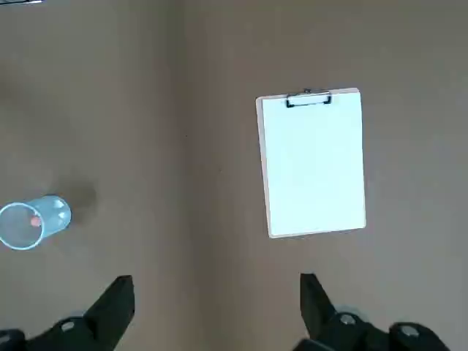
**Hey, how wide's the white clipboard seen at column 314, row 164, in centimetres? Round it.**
Somewhere near 22 cm.

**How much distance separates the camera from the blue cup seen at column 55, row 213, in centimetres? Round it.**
I'd say 56 cm.

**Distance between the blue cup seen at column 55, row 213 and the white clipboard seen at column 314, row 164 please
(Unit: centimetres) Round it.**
That's roughly 54 cm.

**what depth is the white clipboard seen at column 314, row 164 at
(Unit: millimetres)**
609 mm from the camera.

